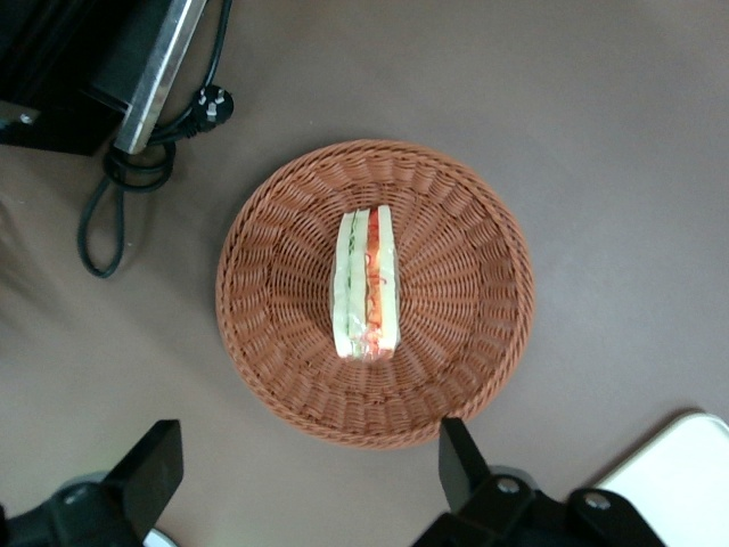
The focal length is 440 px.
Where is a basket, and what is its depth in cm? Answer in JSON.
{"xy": [467, 290], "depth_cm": 44.8}
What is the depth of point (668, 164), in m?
0.431
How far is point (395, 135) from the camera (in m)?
0.432
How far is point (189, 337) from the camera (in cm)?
47.6
